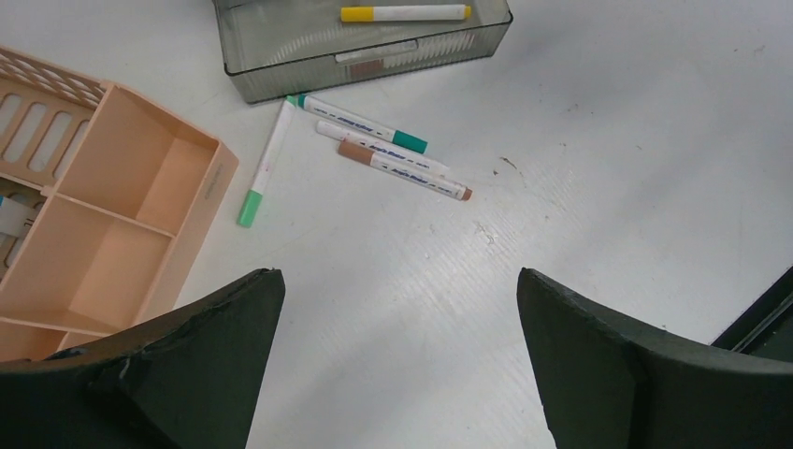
### Is the brown marker at pixel (x=436, y=182) at a distance of less than 20 inches from the tips of the gripper fingers? (Y/N)
Y

### Estimate how far from the lens the green marker at pixel (x=252, y=203) is. Use inches.
About 13 inches

### Does aligning the hand with the green marker at pixel (x=252, y=203) involve moving right? (Y/N)
N

